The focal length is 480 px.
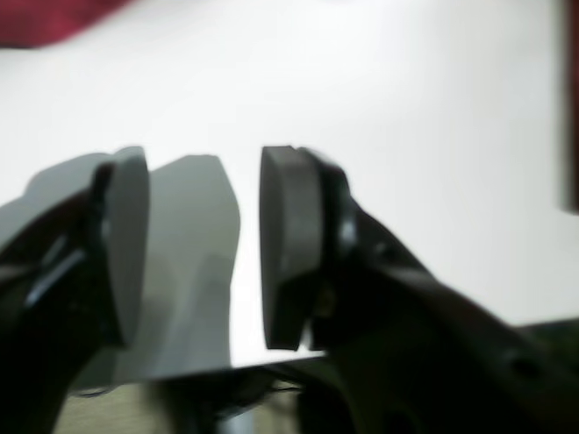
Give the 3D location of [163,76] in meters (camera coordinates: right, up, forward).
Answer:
(-0.036, 0.040, 0.132)

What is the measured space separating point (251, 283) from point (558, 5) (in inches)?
6.72

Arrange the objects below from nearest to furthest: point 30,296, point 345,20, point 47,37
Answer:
point 30,296 → point 47,37 → point 345,20

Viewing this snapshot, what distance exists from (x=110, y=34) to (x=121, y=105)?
20 millimetres

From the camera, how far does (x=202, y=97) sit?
0.137 metres

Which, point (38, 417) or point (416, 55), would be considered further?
point (416, 55)

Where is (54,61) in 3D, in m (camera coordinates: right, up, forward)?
(-0.063, 0.042, 0.119)

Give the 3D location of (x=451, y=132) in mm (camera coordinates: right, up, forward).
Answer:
(55, 30, 177)

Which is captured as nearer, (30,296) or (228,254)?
(30,296)

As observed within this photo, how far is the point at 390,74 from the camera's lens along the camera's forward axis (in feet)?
0.548

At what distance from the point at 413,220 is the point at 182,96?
86mm

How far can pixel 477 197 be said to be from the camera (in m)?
0.180

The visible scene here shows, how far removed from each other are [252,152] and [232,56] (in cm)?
2.9

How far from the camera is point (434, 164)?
0.173 m

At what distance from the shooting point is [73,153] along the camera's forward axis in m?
0.119

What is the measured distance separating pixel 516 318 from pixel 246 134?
11.9 centimetres

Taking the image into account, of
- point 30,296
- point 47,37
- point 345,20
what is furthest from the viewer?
point 345,20

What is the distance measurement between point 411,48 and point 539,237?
8.5 cm

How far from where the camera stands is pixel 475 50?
18.5 cm

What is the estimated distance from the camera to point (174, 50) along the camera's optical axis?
0.134 metres

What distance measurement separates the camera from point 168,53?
0.438 feet

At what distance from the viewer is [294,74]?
0.494ft

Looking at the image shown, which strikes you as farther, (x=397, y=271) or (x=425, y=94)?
(x=425, y=94)
